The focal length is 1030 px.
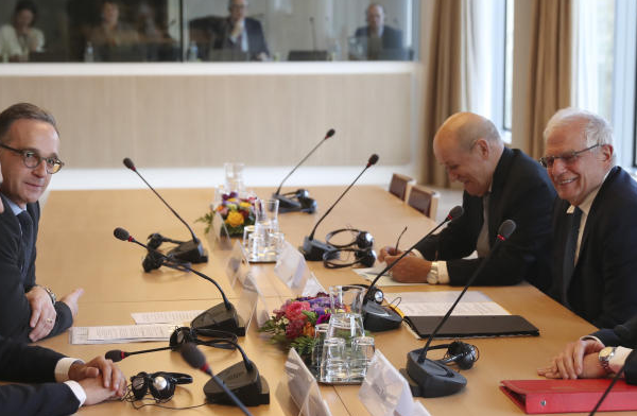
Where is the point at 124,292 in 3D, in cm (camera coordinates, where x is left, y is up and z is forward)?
(64, -28, 343)

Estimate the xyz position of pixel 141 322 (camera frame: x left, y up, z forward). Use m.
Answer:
(0.51, -0.33, 2.99)

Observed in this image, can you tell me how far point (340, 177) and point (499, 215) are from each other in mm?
6709

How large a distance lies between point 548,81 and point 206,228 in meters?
3.76

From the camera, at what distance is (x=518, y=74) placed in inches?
331

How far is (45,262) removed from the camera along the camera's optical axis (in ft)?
12.9

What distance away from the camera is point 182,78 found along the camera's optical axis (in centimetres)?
1020

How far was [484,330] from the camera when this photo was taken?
2.84 meters

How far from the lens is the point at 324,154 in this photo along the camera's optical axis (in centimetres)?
1049

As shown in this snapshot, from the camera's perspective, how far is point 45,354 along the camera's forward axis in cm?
244

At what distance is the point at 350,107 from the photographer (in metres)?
10.4

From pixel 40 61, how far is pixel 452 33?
13.1 ft

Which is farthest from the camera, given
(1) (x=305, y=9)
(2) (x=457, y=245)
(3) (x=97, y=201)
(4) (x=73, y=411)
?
(1) (x=305, y=9)

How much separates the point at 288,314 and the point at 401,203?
2.95 meters

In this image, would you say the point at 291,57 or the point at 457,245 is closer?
the point at 457,245

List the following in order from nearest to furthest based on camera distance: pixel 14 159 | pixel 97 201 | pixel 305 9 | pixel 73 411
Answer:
1. pixel 73 411
2. pixel 14 159
3. pixel 97 201
4. pixel 305 9

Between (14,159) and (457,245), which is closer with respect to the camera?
(14,159)

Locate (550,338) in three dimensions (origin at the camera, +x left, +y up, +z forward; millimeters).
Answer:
(-634, -356, 2812)

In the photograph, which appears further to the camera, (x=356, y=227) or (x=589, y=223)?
(x=356, y=227)

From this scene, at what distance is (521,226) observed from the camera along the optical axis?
383 cm

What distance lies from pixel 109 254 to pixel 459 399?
7.14ft

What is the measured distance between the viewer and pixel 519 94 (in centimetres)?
845

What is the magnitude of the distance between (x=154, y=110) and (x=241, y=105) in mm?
857
